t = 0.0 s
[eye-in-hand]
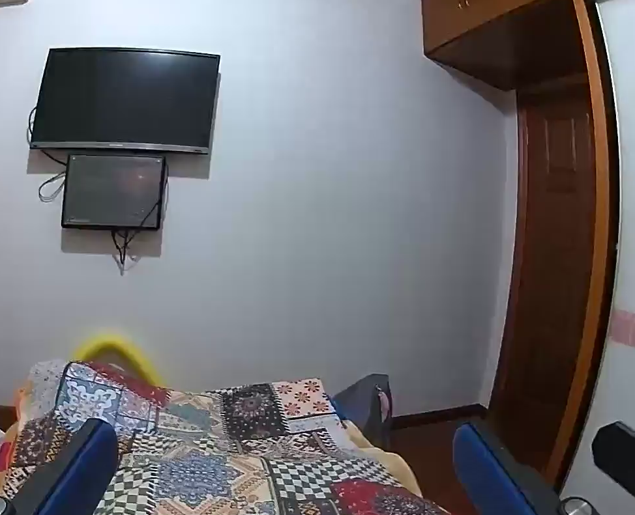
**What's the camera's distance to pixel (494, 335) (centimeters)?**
221 centimetres.

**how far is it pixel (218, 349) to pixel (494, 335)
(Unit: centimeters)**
160 centimetres.

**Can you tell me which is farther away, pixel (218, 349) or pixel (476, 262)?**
Pixel (476, 262).

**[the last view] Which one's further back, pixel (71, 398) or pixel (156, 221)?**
Pixel (156, 221).

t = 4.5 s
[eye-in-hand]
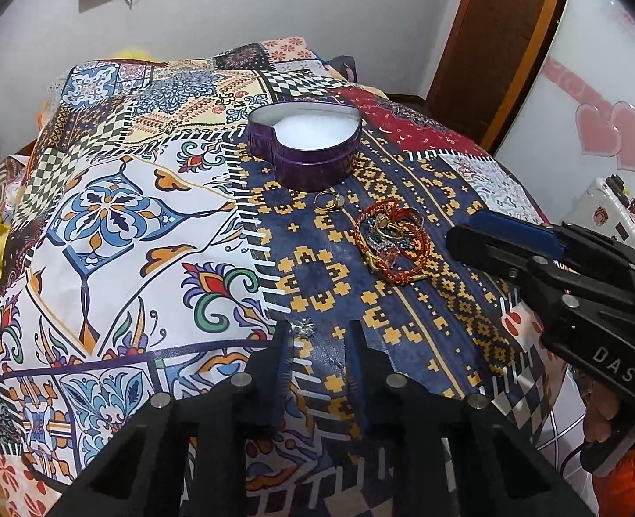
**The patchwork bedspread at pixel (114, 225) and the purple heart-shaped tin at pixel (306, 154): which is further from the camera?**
The purple heart-shaped tin.

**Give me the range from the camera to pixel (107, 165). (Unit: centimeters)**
17 centimetres.

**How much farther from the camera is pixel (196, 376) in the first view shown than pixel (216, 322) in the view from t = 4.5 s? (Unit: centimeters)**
147 centimetres.

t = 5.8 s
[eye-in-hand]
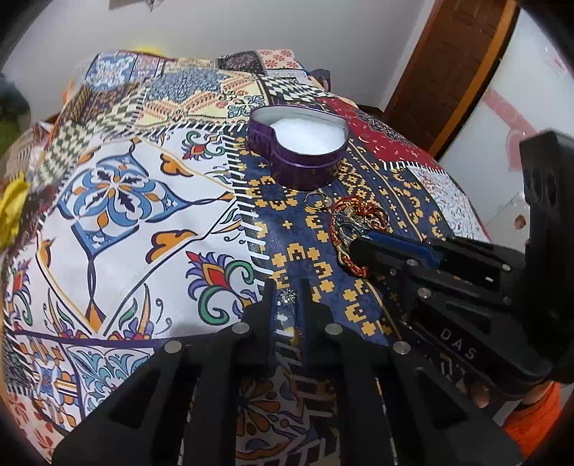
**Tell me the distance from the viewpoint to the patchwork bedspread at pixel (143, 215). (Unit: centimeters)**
12 centimetres.

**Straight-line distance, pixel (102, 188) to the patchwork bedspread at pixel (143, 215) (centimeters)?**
4 centimetres.

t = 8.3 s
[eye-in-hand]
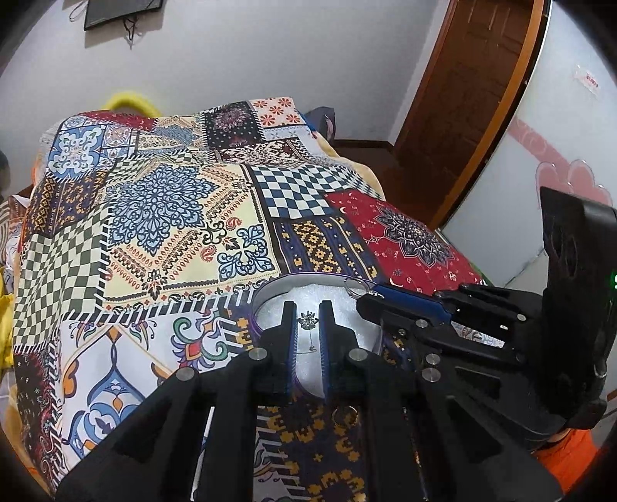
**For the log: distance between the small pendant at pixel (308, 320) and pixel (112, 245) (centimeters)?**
20 centimetres.

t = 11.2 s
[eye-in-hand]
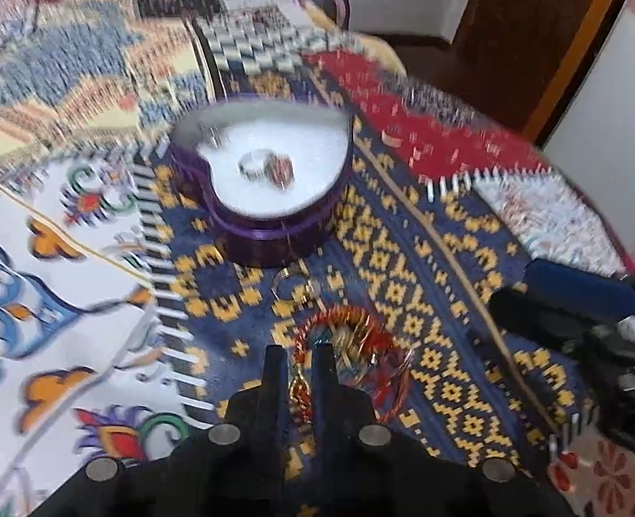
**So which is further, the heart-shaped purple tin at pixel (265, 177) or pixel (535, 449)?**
The heart-shaped purple tin at pixel (265, 177).

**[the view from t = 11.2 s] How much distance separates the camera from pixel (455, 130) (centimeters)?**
28 centimetres.

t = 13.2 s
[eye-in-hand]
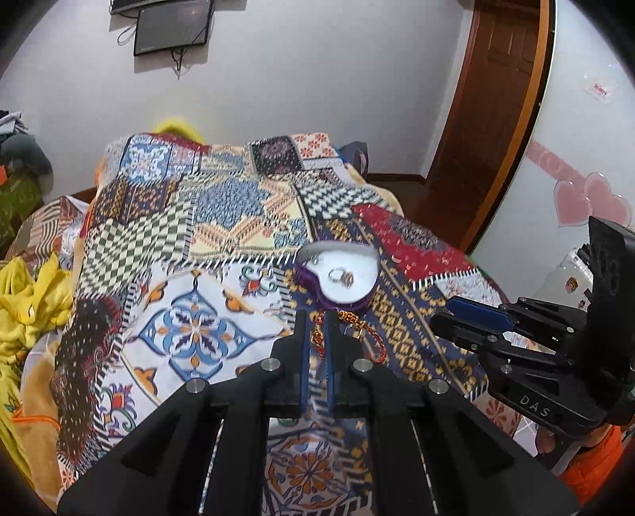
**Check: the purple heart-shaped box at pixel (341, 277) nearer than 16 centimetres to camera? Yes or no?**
No.

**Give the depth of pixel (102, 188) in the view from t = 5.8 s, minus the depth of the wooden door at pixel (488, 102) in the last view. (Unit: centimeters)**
-113 centimetres.

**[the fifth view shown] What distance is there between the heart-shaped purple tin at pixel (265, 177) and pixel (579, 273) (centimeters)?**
15 centimetres.

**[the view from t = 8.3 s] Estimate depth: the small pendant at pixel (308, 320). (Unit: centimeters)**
17 centimetres.

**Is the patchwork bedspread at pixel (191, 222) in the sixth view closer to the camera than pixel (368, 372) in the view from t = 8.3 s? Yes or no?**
No.

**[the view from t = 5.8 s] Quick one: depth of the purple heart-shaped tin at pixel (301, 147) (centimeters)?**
18 centimetres.

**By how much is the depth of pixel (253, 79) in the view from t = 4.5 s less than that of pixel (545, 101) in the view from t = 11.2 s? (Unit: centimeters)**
69 centimetres.

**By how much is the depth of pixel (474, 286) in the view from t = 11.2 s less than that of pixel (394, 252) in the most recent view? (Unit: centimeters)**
15 centimetres.

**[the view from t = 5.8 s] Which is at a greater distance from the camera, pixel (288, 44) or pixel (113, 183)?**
Pixel (288, 44).

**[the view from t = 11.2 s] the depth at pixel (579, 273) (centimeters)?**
15 centimetres.

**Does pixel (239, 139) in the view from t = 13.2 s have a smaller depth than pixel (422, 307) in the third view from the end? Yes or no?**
No.

